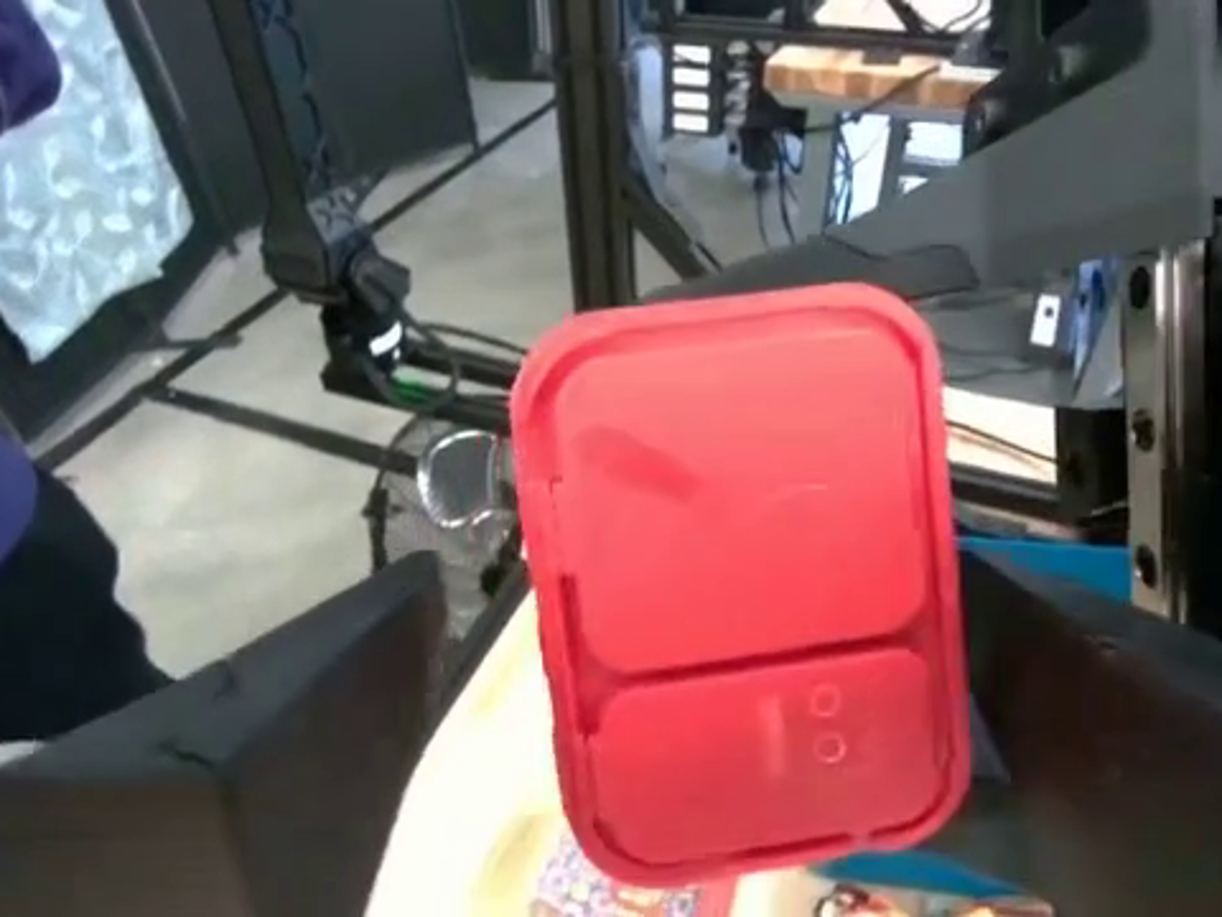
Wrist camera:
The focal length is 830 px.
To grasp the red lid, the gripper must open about 4.5 cm.
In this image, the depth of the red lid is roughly 8.6 cm.
